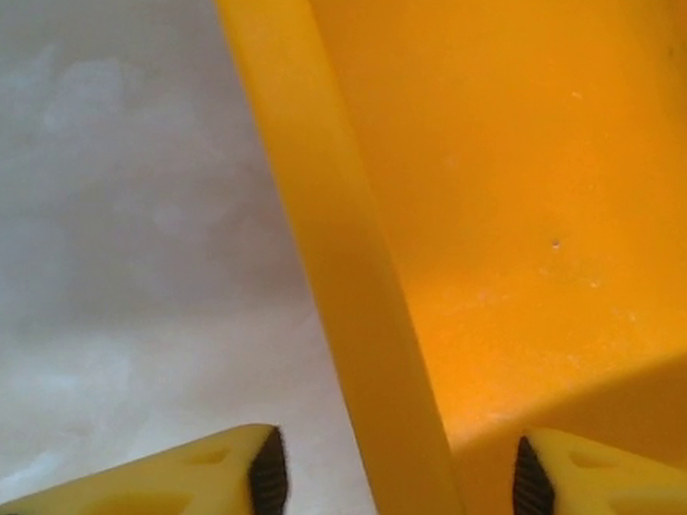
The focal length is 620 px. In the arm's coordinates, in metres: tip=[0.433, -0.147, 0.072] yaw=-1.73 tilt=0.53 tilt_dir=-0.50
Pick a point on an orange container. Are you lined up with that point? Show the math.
Orange container: at (578, 97)
Where the gripper would land: (400, 456)
Gap right in the image ≈ 0.055 m
Gap up in the image ≈ 0.072 m
Image right, in the arm's axes = (cos(yaw), sin(yaw)) = (cos(-1.73), sin(-1.73)) = (-0.159, -0.987)
Image up, in the arm's axes = (-sin(yaw), cos(yaw)) = (0.987, -0.159)
Move = gap right × image right + gap up × image up = 0.055 × (-0.159, -0.987) + 0.072 × (0.987, -0.159) = (0.062, -0.066) m
Target = tip + move = (0.433, -0.147) + (0.062, -0.066) = (0.495, -0.213) m
Distance to move = √(0.062² + (-0.066)²) = 0.091 m
Lined up (within 0.02 m)? 0.091 ≥ 0.02, so no
